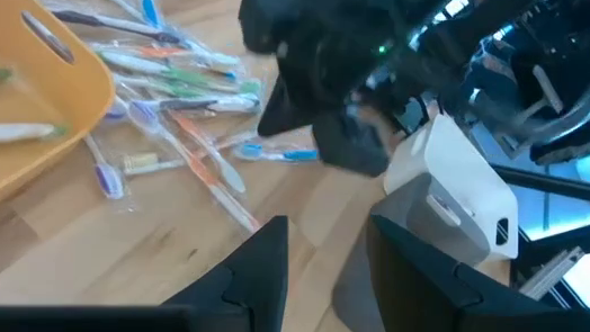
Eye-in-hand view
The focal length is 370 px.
Is it the case that pixel (383,77) is closer to the camera than pixel (393,239)?
[A] Yes
[B] No
B

Pixel (393,239) is how far from pixel (38,250)?
[A] 10.5 inches
[B] 26.8 inches
[C] 16.8 inches
[D] 42.8 inches
A

If I'm looking through this camera, how far away is pixel (369,182)?
[A] 89.2 inches
[B] 19.8 inches
[C] 189.7 inches
[D] 42.0 inches
B

Compute the norm of the vector from pixel (369,182) to pixel (383,77).
[A] 7.9 inches
[B] 14.0 inches
A

Pixel (38,250) and pixel (191,104): which one is nearer to the camera?
[A] pixel (38,250)
[B] pixel (191,104)
A

Checking: how far is pixel (329,69) from pixel (240,42)?
[A] 3.3 inches
[B] 5.9 inches
[C] 10.7 inches
C

From where this photo was taken, how far away is pixel (240,42)?
[A] 2.9 inches
[B] 9.9 inches
[C] 18.5 inches
[D] 5.3 inches
C

Tell me the distance from the viewpoint to pixel (329,69).
[A] 4.0 inches
[B] 2.6 inches
[C] 6.1 inches
[D] 9.3 inches
D

